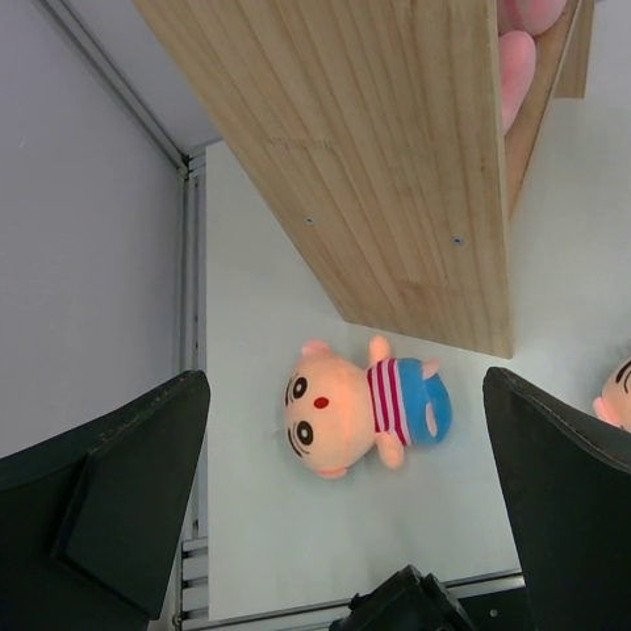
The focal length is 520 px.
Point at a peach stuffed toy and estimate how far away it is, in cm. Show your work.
Location: (347, 408)
Opposite edges: (286, 412), (449, 399)
Apparent size = √((449 − 286)² + (412 − 399)²) = 164 px
True size ≈ 15.8 cm
Distance from the camera = focal length × true size ÷ apparent size = 520 × 15.8 ÷ 164 = 50.1 cm
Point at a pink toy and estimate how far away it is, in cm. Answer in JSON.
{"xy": [522, 19], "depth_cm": 40.0}
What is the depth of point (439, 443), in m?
0.523
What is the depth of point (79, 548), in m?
0.079
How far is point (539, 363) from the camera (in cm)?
53.0
